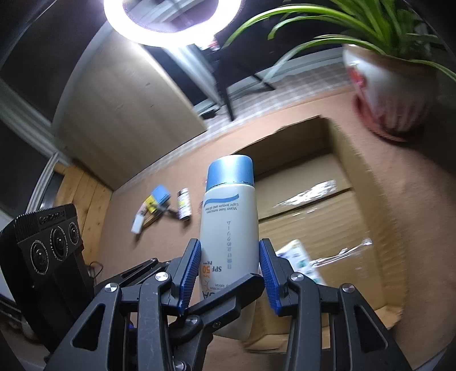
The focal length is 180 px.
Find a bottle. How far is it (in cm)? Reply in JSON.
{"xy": [228, 235], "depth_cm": 11.0}
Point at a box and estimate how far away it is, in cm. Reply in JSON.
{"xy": [319, 195], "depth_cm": 21.9}
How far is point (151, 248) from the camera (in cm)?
37.0
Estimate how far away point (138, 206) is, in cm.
48.8
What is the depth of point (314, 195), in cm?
22.2
